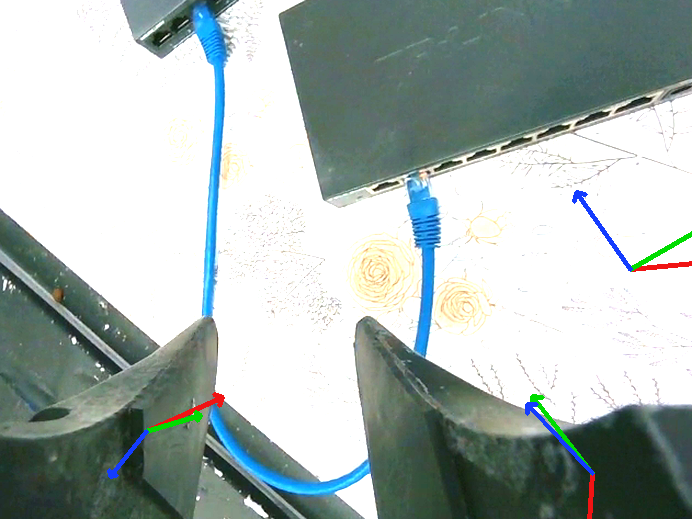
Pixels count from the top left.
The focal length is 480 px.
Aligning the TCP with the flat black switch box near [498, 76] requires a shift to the right.
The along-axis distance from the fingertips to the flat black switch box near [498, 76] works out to 10.3 cm.
